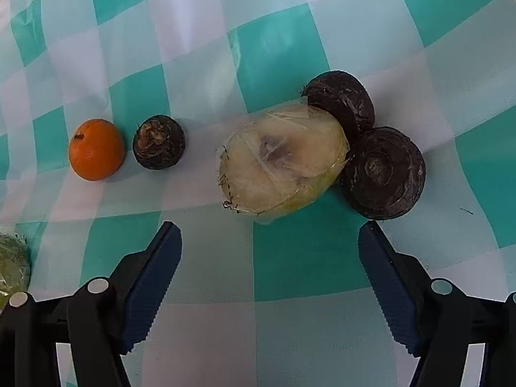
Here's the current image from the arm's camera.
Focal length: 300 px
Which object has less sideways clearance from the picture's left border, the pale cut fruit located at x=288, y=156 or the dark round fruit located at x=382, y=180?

the pale cut fruit

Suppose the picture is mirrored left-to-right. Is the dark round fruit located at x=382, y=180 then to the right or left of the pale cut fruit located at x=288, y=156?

left

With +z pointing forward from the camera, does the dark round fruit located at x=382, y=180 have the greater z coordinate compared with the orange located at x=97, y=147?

no

